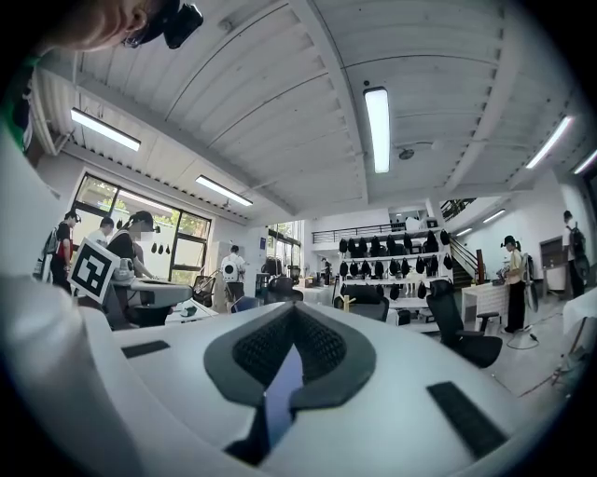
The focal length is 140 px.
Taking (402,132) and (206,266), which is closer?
(402,132)

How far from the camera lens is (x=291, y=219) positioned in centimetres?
394.7

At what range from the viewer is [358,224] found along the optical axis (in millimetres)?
7110

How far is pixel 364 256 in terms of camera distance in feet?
7.853

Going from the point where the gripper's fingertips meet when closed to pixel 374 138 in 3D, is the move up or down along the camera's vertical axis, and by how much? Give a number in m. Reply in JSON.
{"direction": "up", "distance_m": 1.066}

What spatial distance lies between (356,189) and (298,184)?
4.035 ft

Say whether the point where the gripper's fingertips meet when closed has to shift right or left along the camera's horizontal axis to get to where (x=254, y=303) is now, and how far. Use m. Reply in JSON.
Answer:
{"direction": "left", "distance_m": 0.584}

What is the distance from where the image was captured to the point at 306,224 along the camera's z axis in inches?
237.23

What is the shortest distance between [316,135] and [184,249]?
13.362 ft

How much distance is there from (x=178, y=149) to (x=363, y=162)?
285.8 centimetres

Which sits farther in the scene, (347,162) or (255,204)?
(255,204)

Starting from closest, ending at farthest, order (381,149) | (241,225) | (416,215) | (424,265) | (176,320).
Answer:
(176,320) < (381,149) < (424,265) < (241,225) < (416,215)

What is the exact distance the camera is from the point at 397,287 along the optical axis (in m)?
1.920

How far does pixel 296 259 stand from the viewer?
5.829m

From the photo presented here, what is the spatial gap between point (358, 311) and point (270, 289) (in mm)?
976

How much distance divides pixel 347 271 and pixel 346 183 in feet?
5.565

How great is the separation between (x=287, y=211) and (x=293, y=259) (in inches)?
104.68

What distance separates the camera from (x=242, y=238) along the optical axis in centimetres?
469.0

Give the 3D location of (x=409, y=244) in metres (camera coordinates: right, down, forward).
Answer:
(1.897, 0.172, 2.018)

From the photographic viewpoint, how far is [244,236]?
4753 mm

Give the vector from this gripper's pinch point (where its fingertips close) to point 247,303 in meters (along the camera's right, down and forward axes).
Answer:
(-0.683, 0.912, 1.692)

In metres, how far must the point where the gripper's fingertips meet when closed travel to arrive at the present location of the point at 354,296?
1.371

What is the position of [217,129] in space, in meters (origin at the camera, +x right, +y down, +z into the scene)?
(-1.044, -1.382, 1.460)

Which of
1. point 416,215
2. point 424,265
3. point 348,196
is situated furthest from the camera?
point 416,215

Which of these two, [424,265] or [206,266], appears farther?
[206,266]

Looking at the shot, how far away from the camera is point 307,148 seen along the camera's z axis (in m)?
1.847

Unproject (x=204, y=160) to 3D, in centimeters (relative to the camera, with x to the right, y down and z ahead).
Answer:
(-140.9, -112.9, 178.3)
